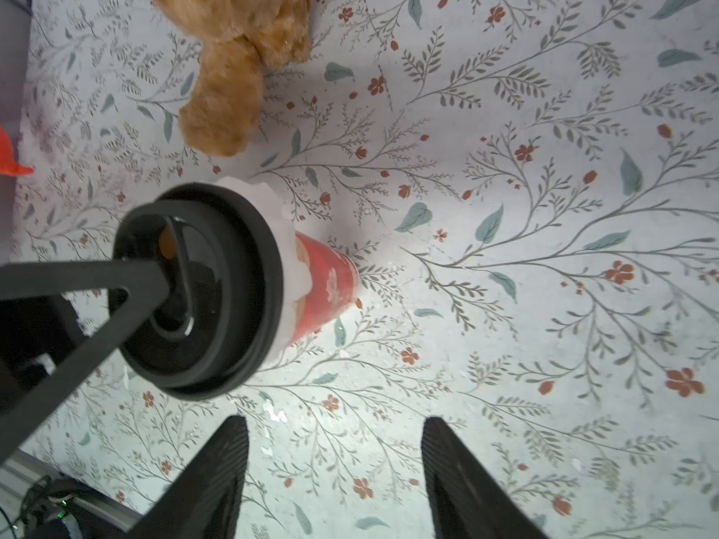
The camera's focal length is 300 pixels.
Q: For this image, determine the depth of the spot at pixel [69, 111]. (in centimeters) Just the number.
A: 42.2
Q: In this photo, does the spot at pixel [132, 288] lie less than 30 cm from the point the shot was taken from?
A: yep
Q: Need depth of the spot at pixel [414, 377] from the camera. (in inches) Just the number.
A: 10.8
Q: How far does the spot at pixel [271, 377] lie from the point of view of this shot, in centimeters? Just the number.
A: 31.4
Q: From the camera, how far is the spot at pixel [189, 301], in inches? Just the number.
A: 4.8
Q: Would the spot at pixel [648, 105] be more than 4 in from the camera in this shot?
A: yep
